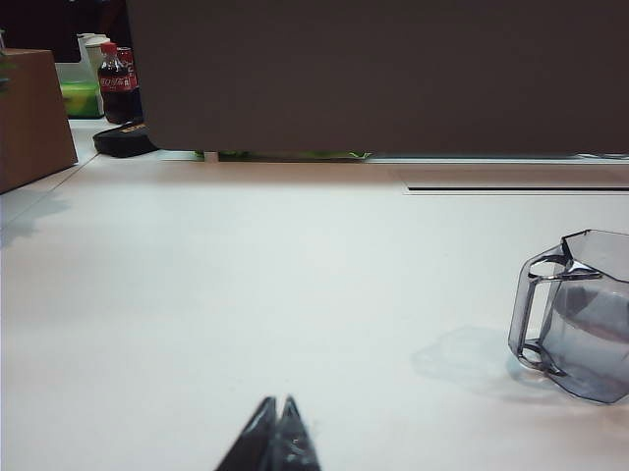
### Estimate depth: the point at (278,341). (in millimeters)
374 millimeters.

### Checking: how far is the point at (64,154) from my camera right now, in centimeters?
74.4 centimeters.

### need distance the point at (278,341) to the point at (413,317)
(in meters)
0.125 meters.

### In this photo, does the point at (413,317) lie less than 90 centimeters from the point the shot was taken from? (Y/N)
Y.

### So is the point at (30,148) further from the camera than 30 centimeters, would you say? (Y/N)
Y.

